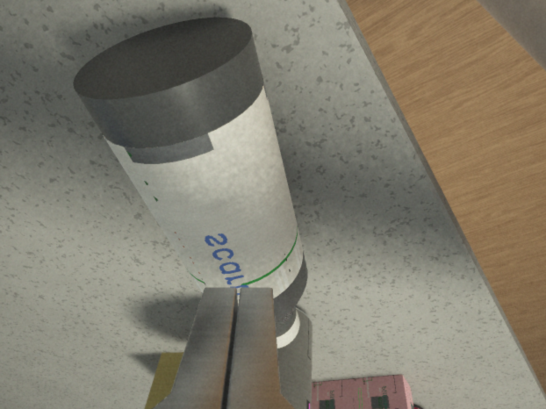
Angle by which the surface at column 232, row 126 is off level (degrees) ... 47
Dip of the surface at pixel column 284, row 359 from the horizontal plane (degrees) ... 90
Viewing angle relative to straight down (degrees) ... 46
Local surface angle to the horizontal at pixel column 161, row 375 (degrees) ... 90
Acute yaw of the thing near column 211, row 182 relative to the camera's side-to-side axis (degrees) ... 78
